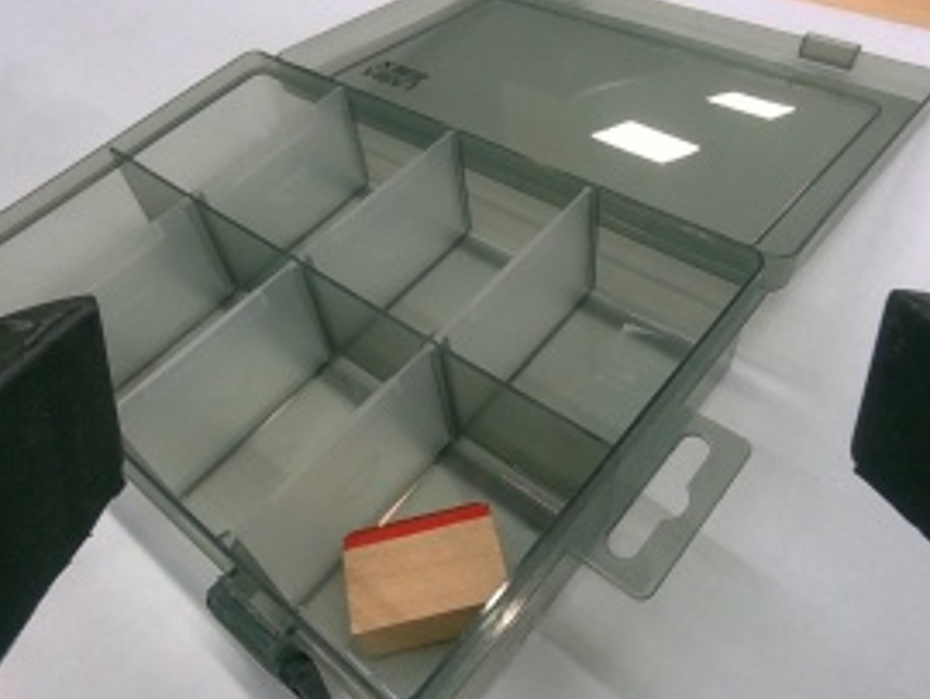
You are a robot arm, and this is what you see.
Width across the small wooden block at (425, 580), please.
about 0.035 m
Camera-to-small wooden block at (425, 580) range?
about 0.164 m
